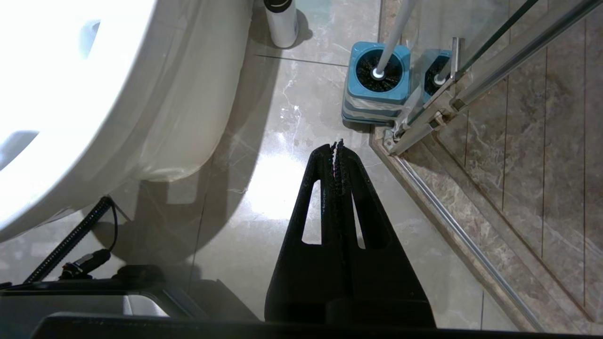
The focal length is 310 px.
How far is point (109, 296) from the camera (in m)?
0.397
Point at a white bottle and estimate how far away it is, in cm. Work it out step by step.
Position in the image: (281, 21)
Opposite edges: (268, 24), (298, 22)
Span in pixels = sqrt((298 - 268)^2 + (24 - 22)^2) = 30 px
True span: about 6.4 cm
Depth = focal length * true span / span in pixels = 310 * 6.4 / 30 = 66.1 cm
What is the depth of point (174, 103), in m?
0.408
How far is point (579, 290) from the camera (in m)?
0.588
